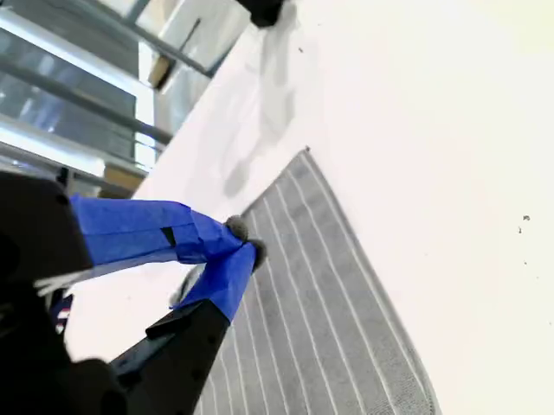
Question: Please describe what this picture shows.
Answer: A gripper with blue-wrapped fingers is over a striped cloth on a white surface, with metal bars or framing in the background at the upper left.

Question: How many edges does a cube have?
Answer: Twelve edges

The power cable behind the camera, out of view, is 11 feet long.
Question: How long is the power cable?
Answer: The power cable is 11 feet long.

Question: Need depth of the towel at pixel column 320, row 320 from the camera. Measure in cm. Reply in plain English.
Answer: Roughly 31.8 cm from the viewpoint.

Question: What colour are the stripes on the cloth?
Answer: The stripes are white.

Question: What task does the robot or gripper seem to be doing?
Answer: It seems to be handling a piece of cloth laid on a flat surface, perhaps to fold or move it.

